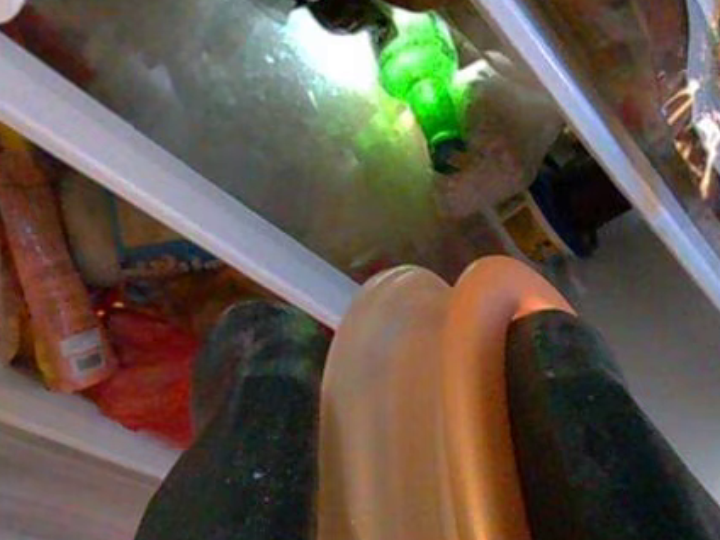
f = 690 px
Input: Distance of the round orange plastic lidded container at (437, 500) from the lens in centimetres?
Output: About 6.9 centimeters
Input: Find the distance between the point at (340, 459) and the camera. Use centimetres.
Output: About 7.6 centimeters
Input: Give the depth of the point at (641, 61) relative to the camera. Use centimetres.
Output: About 22.6 centimeters
